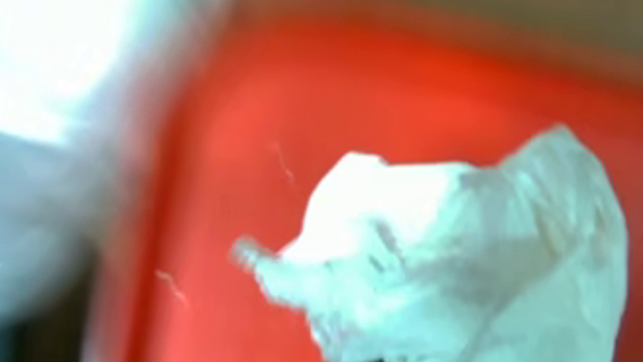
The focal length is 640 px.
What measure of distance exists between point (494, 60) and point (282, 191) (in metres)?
0.08

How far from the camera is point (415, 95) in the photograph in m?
0.20

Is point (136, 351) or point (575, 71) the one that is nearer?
point (575, 71)

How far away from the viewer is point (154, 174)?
7.98 inches

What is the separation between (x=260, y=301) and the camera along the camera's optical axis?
0.21 meters

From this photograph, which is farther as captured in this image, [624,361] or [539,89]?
[624,361]

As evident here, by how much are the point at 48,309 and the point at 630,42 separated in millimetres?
204

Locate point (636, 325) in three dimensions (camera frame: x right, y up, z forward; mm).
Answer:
(111, -51, 214)

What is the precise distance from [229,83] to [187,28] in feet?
0.07

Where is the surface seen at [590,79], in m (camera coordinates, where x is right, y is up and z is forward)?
(0.087, 0.033, 0.195)

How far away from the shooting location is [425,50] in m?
0.19

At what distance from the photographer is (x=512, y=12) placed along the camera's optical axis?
0.629 feet

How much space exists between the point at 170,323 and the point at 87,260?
1.27 inches

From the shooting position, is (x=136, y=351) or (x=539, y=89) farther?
(x=136, y=351)

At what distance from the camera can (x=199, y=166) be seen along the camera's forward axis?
0.662 ft

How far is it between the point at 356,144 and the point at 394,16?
0.135 ft

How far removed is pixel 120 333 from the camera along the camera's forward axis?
0.707ft

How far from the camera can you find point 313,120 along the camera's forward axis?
0.649 feet

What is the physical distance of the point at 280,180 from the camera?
7.98 inches

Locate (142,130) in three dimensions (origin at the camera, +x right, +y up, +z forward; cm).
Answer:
(-5.3, 1.5, 19.9)

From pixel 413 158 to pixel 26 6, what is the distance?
0.398 feet
